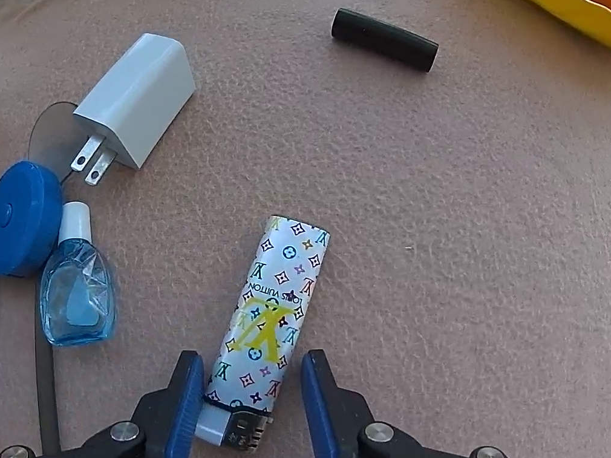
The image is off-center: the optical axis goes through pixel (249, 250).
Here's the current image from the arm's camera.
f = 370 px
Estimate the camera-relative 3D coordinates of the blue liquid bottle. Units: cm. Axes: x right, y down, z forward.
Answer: -6.3, 1.1, 12.4
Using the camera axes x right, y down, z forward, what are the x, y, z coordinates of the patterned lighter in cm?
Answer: -0.1, 3.2, 10.8
